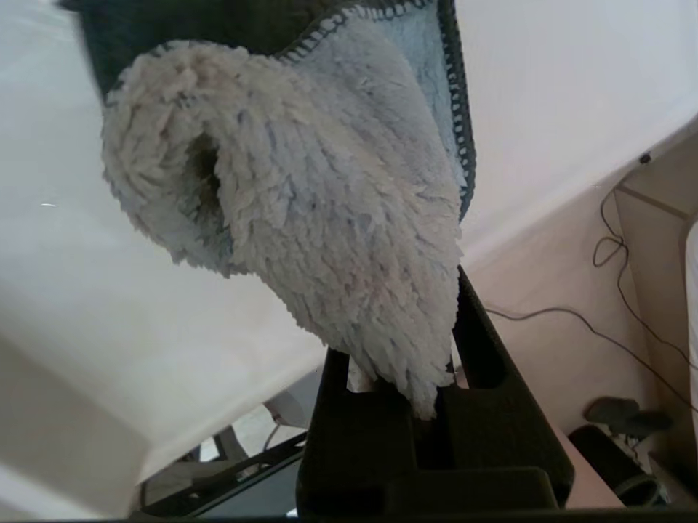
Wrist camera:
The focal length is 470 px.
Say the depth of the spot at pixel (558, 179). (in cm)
25.7 centimetres

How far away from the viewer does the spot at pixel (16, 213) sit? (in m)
0.192 metres

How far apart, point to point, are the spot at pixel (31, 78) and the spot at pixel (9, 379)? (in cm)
13.4 centimetres

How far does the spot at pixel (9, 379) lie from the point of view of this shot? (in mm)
214 millimetres

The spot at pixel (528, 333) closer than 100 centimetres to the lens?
no

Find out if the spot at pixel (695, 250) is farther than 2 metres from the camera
no

